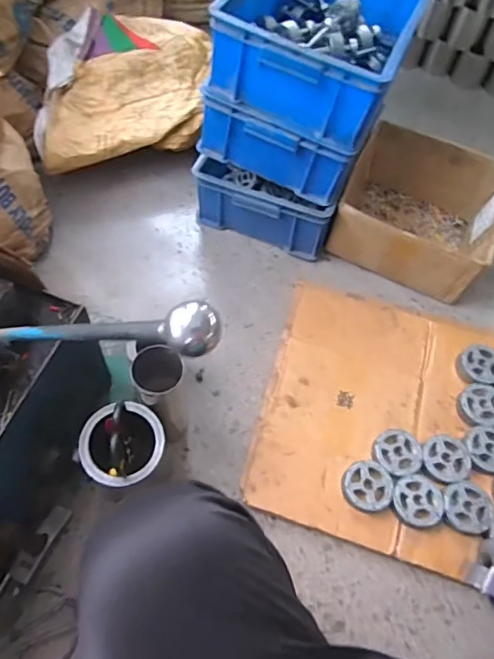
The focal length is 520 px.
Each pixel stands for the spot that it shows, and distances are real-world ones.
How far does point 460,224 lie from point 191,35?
761mm

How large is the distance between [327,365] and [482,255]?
1.226ft

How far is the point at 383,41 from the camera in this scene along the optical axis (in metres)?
0.98

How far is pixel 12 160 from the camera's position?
99.1 cm

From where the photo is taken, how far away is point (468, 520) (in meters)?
0.86

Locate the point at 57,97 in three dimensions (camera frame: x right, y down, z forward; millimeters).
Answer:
(-443, -541, 1166)

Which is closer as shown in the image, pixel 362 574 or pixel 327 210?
pixel 362 574

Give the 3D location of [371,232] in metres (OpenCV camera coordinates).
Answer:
(0.239, -0.189, 1.017)

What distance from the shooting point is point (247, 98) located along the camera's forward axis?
2.917 feet

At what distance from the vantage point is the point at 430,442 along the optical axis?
3.023 ft

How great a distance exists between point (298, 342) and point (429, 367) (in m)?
0.25

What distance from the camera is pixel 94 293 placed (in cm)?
104.9

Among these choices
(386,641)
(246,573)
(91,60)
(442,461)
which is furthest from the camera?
(91,60)

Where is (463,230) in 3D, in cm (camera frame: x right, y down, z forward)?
(48.4, -22.5, 119.6)

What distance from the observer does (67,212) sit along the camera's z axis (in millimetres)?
1166

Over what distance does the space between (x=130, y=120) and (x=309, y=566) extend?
3.142 ft

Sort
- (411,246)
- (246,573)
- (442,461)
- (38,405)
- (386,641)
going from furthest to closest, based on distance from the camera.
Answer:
(411,246), (442,461), (386,641), (38,405), (246,573)

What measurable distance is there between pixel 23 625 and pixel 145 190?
893 millimetres

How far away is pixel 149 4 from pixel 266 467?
4.291ft

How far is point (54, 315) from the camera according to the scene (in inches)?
28.88

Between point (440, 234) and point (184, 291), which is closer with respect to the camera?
point (184, 291)

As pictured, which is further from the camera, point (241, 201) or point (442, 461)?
point (241, 201)

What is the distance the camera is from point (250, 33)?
2.608 feet
